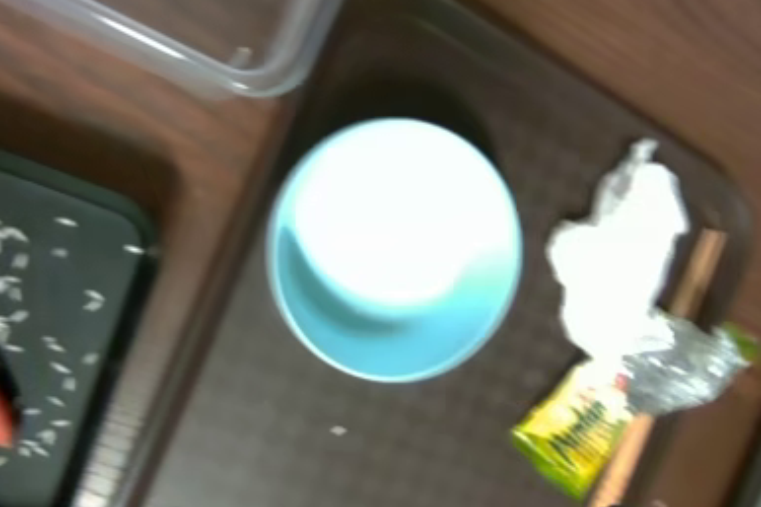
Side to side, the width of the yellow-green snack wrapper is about 0.068m.
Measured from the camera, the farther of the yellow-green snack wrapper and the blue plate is the yellow-green snack wrapper.
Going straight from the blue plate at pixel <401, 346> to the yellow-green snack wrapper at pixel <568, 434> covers 0.130m.
